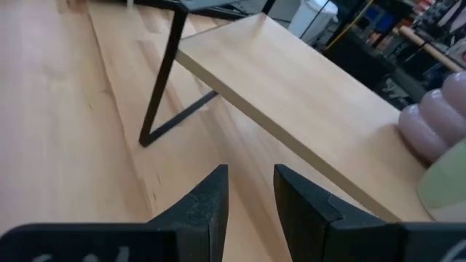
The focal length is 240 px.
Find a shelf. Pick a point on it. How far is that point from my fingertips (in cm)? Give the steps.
Where the fingertips would meet: at (254, 173), depth: about 10.9 cm
Shelf: at (306, 94), depth: about 23.9 cm
Forward = object depth - fingertip depth = 23.9 - 10.9 = 13.0 cm
Right of the fingertips: about 6.5 cm
Down from the fingertips: about -5.7 cm
Straight-line distance = sqrt(forward^2 + right^2 + down^2) = sqrt(13.0^2 + 6.5^2 + (-5.7)^2) = 15.6 cm
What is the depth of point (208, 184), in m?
0.082
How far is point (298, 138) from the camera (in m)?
0.188
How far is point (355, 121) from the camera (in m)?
0.248
